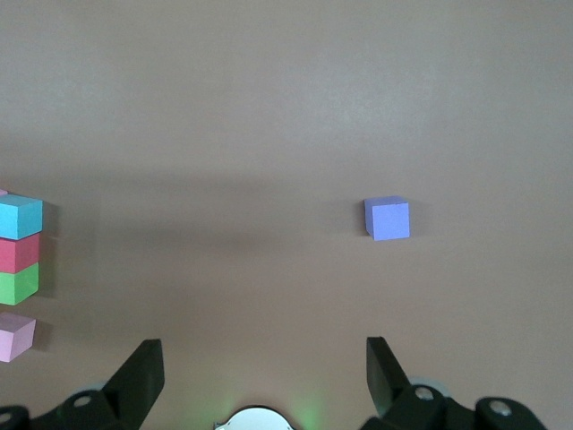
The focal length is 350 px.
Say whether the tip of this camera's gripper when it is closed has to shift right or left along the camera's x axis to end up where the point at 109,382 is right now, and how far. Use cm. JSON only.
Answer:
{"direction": "left", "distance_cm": 4.9}

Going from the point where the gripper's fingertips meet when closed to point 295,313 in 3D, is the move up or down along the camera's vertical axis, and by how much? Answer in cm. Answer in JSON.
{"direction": "down", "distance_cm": 12.8}

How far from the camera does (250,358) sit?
697mm

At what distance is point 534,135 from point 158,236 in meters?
0.689

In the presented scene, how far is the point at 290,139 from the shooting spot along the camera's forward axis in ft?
1.963

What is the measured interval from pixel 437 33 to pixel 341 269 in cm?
43.0

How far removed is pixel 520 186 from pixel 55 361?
3.154 ft

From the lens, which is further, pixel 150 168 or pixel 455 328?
pixel 455 328

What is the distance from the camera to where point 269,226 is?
634 mm

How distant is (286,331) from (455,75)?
55.1 centimetres

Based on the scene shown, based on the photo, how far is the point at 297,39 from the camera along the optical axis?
562mm

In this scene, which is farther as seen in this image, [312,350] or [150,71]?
[312,350]

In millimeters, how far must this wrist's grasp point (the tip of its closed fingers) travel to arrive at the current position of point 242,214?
476

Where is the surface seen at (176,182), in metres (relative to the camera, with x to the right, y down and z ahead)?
(-0.200, -0.061, 0.619)

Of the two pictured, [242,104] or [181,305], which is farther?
[181,305]

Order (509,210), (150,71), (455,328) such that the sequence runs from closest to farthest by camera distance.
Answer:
(150,71) → (509,210) → (455,328)

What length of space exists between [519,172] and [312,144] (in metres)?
0.369

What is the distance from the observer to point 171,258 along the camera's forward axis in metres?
0.652

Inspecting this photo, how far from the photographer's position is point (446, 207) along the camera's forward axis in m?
0.621

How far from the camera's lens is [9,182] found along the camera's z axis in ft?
2.043

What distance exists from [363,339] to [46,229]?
0.642 m

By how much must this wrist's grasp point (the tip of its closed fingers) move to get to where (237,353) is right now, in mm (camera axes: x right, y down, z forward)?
(-92, 216, 531)

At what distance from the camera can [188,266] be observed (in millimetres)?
655

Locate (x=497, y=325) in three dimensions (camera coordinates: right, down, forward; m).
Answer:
(0.408, 0.214, 0.671)

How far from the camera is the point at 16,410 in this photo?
98 mm

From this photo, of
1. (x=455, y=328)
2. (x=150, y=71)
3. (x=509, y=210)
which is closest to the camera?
(x=150, y=71)

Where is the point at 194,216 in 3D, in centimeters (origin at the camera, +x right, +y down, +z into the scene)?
(-17.1, 0.0, 63.2)
